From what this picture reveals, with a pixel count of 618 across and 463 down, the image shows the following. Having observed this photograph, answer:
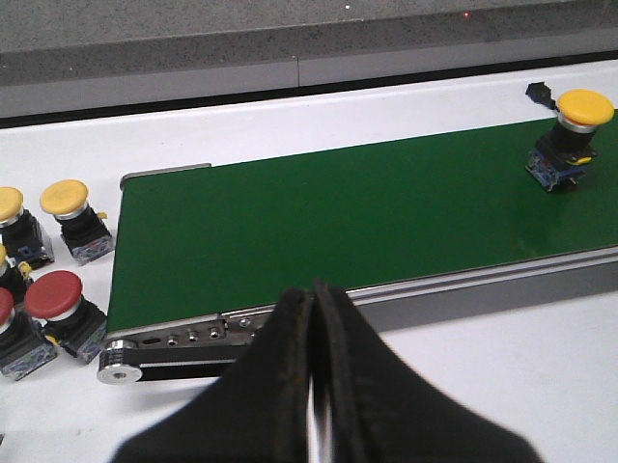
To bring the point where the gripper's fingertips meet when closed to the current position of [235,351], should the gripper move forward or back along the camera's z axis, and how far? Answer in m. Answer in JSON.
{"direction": "forward", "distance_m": 0.214}

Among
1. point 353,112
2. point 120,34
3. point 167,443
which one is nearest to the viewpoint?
point 167,443

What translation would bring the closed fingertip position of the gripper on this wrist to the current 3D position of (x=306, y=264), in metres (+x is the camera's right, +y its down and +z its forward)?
(-0.002, 0.006, 0.238)

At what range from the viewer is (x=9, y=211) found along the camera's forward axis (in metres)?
0.391

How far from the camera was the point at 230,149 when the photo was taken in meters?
0.544

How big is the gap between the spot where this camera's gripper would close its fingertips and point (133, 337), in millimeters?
240

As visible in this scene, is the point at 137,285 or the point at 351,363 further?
the point at 137,285

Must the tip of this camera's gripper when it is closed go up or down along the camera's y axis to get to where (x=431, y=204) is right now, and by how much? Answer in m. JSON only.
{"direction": "up", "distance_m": 0.040}

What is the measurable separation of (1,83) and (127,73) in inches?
5.38

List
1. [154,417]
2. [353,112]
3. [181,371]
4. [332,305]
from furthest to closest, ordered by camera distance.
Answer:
1. [353,112]
2. [154,417]
3. [181,371]
4. [332,305]

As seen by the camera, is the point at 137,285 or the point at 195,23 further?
the point at 195,23

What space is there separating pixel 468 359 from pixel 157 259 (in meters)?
0.254

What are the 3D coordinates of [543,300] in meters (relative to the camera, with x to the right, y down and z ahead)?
(0.197, 0.075, 0.405)

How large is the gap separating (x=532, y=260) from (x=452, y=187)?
8.7cm

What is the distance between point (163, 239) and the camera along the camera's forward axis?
37.4 cm

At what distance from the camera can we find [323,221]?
38.3 cm

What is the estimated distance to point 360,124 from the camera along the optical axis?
57.1cm

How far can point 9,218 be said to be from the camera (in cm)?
39.4

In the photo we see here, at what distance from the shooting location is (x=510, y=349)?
0.382 meters

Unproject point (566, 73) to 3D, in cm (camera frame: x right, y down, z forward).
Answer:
(33.8, -18.2, 63.4)

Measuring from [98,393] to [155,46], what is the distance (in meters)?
0.360

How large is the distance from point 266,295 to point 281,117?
0.301 m

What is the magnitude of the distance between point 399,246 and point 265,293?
10.8 centimetres

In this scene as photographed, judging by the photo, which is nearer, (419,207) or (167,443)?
(167,443)

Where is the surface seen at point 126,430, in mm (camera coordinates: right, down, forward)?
(-133, 158, 347)

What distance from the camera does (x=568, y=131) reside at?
1.164 ft

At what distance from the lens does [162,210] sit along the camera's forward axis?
0.394m
